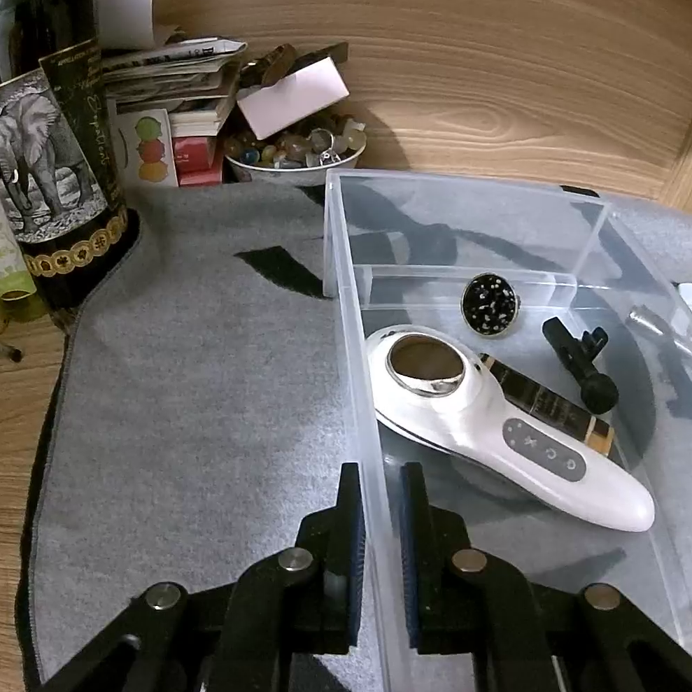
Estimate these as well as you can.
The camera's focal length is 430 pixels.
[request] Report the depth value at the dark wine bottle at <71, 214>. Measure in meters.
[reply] approximately 0.156 m
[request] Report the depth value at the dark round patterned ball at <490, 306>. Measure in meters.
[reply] approximately 0.224 m
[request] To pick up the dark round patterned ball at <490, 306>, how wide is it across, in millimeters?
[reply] approximately 32 mm
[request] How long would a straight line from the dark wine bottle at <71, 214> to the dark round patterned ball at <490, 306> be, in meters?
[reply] approximately 0.222 m
